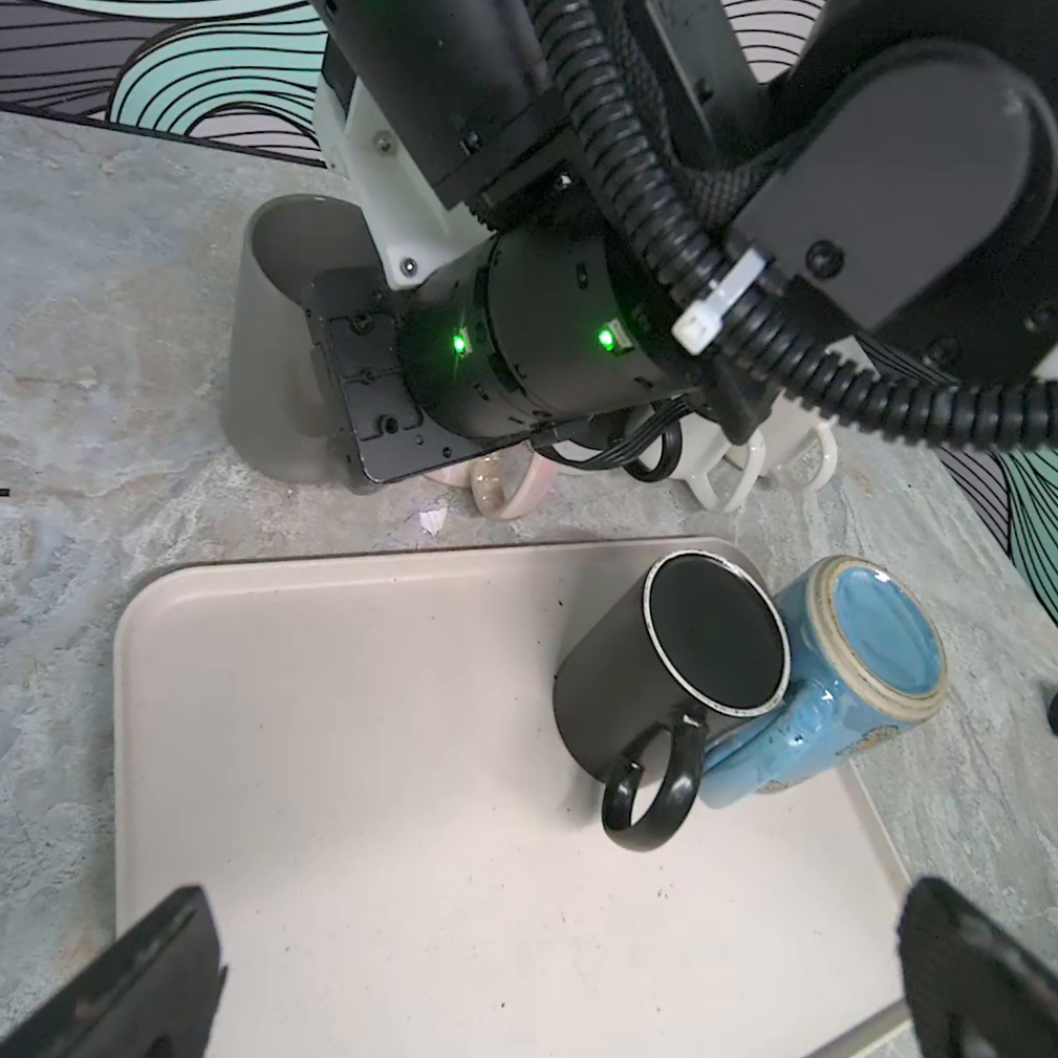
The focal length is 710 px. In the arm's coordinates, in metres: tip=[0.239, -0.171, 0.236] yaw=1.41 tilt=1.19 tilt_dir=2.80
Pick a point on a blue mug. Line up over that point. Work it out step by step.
Blue mug: at (867, 681)
Going straight down, the gripper lands at: (304, 1044)
Error right in the image ≈ 0.207 m
Error up in the image ≈ 0.125 m
Image right, in the arm's axes = (cos(yaw), sin(yaw)) = (cos(1.41), sin(1.41)) = (0.160, 0.987)
Image up, in the arm's axes = (-sin(yaw), cos(yaw)) = (-0.987, 0.160)
Move = error right × image right + error up × image up = 0.207 × (0.160, 0.987) + 0.125 × (-0.987, 0.160) = (-0.090, 0.224) m
Goal = tip + move = (0.239, -0.171) + (-0.090, 0.224) = (0.149, 0.053) m
Length of the move = √((-0.090)² + 0.224²) = 0.241 m
Lined up before the move (within 0.02 m)? 0.241 ≥ 0.02, so no
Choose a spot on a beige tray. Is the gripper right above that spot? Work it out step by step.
Beige tray: at (476, 965)
Going straight down, the gripper lands at: (304, 1044)
Error right in the image ≈ 0.064 m
Error up in the image ≈ 0.028 m
Image right, in the arm's axes = (cos(yaw), sin(yaw)) = (cos(1.41), sin(1.41)) = (0.160, 0.987)
Image up, in the arm's axes = (-sin(yaw), cos(yaw)) = (-0.987, 0.160)
Move = error right × image right + error up × image up = 0.064 × (0.160, 0.987) + 0.028 × (-0.987, 0.160) = (-0.017, 0.068) m
Goal = tip + move = (0.239, -0.171) + (-0.017, 0.068) = (0.222, -0.103) m
Length of the move = √((-0.017)² + 0.068²) = 0.070 m
Lined up (within 0.02 m)? 0.070 ≥ 0.02, so no
